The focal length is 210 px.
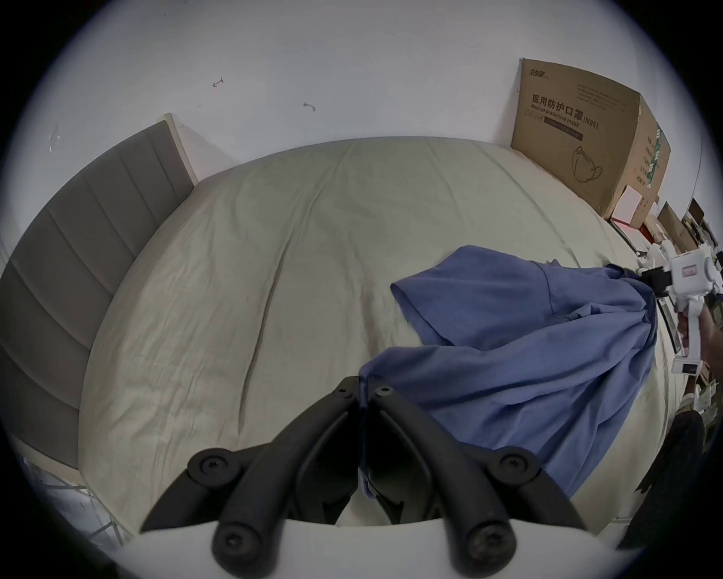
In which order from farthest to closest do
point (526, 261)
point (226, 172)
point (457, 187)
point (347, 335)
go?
1. point (226, 172)
2. point (457, 187)
3. point (526, 261)
4. point (347, 335)

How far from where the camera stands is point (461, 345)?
18.8 cm

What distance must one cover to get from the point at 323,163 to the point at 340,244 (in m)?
0.385

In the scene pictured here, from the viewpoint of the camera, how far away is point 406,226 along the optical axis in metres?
0.322

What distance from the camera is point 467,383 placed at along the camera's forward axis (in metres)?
0.159

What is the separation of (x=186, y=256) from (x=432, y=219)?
1.580 ft

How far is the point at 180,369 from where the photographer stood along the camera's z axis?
0.200 metres

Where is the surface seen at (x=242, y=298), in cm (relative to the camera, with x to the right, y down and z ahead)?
(-16.1, 1.1, 26.1)

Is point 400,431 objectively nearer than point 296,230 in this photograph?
Yes

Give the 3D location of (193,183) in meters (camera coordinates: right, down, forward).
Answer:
(-0.752, -0.478, 0.682)

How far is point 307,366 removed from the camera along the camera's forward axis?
0.201m

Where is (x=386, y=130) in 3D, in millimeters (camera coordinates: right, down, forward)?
(99, -645, 703)

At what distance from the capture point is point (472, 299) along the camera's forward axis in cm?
22.5

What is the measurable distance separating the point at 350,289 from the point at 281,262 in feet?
0.386

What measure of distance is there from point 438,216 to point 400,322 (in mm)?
215

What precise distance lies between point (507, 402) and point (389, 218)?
303 mm

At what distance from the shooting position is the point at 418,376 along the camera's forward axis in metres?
0.171

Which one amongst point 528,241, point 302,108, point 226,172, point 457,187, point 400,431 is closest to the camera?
point 400,431

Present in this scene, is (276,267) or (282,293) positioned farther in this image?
(276,267)

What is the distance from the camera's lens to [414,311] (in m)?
0.228

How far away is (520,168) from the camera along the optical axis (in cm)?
51.6

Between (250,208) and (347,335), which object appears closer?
(347,335)

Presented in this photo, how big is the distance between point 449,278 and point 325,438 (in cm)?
23.1
